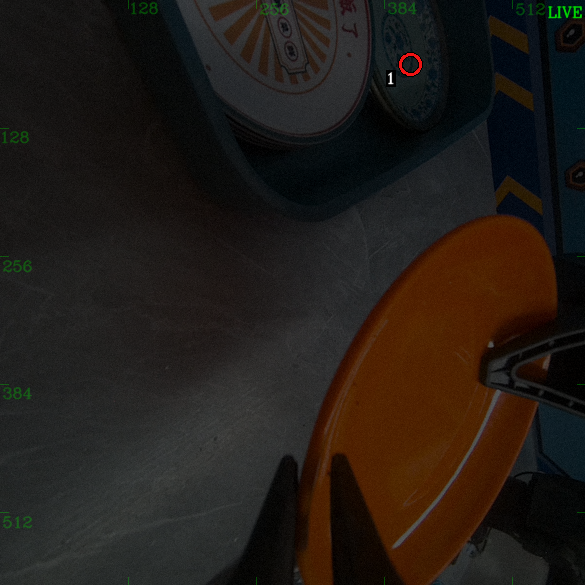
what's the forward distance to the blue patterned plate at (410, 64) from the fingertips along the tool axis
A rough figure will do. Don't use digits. thirty-three centimetres
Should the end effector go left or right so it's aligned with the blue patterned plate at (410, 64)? right
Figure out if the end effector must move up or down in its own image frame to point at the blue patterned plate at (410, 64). up
